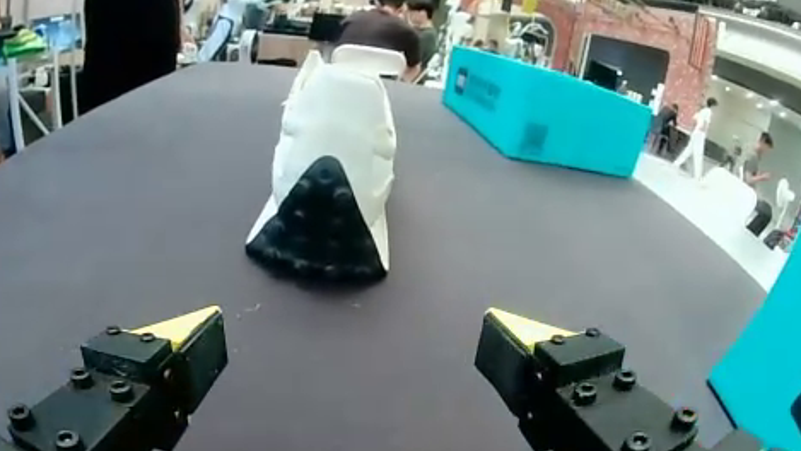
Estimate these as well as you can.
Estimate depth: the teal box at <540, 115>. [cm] 47.0 cm
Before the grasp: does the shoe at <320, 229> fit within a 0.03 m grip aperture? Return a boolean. false
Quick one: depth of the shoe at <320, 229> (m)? 0.192 m
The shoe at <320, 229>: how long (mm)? 122 mm
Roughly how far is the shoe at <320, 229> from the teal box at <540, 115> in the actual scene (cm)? 42.1 cm
